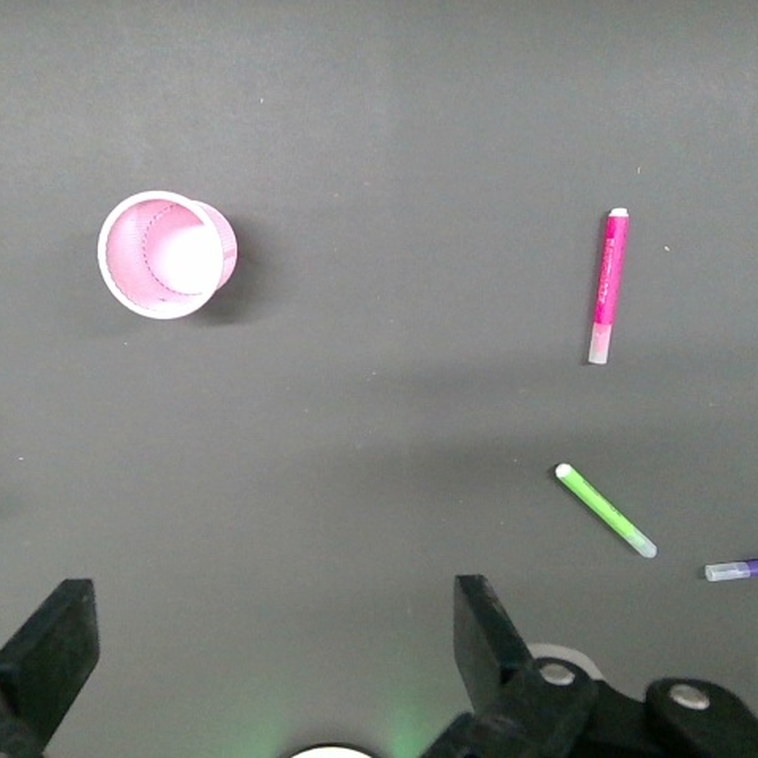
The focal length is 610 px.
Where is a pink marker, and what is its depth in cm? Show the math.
Pixel: (615, 243)
Endpoints: (599, 364), (619, 209)
Span in pixels = √((619 - 599)² + (364 - 209)²) = 156 px
Real span ≈ 13.4 cm
Distance from the camera = focal length · real span / span in pixels = 610 · 13.4 / 156 = 52.4 cm
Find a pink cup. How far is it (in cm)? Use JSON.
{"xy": [165, 245], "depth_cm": 52.1}
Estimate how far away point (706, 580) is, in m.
0.609
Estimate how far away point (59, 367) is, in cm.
55.9
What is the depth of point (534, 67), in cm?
49.0
